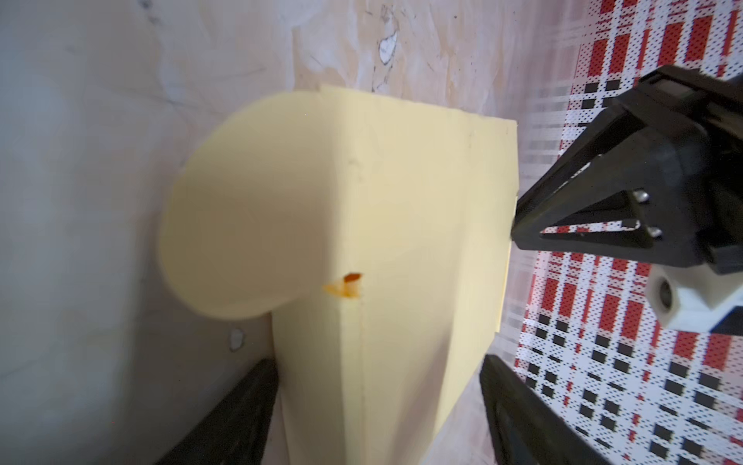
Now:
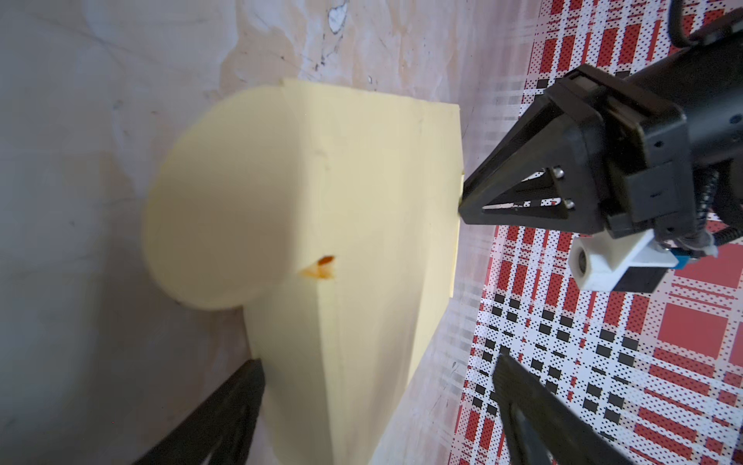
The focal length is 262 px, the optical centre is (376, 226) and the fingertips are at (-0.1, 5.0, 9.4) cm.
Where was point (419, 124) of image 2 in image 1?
[469, 139]
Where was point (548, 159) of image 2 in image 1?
[628, 180]
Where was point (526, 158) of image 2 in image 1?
[598, 179]
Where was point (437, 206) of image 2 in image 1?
[484, 228]
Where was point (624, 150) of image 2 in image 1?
[737, 168]
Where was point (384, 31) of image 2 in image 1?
[432, 55]
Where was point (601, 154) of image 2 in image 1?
[703, 175]
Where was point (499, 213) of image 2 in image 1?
[560, 238]
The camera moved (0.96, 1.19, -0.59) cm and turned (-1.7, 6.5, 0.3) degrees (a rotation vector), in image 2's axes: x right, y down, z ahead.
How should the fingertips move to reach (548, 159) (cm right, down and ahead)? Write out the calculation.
Same point in image 1: (628, 180)
Lens distortion: small
Without the rotation = (628, 180) rotated by (1.7, -6.5, -0.3) degrees = (577, 175)
Parallax in x = 577 - 548 = 29 px
Pixels from centre = 577 - 376 = 201 px
Depth = (focal length · move right - pixels from centre · move ahead) / parallax = (262 · 0.96 - 201 · (-0.59)) / 29 = (251.52 - (-118.59)) / 29 = 370.11 / 29 = 12.8 cm
Right of the camera ≈ 8.5 cm
Down from the camera ≈ -3.1 cm
Offset = (right, down, depth) - fingertips = (8.5, -3.1, 12.8) - (-0.1, 5.0, 9.4) = (8.6, -8.1, 3.4) cm
Between the fingers? no
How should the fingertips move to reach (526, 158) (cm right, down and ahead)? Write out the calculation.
Same point in image 1: (598, 179)
Lens distortion: small
Without the rotation = (598, 179) rotated by (1.7, -6.5, -0.3) degrees = (552, 174)
Parallax in x = 552 - 526 = 26 px
Pixels from centre = 552 - 376 = 176 px
Depth = (focal length · move right - pixels from centre · move ahead) / parallax = (262 · 0.96 - 176 · (-0.59)) / 26 = (251.52 - (-103.84)) / 26 = 355.36 / 26 = 13.7 cm
Right of the camera ≈ 7.9 cm
Down from the camera ≈ -3.3 cm
Offset = (right, down, depth) - fingertips = (7.9, -3.3, 13.7) - (-0.1, 5.0, 9.4) = (8.0, -8.3, 4.3) cm
Between the fingers? no
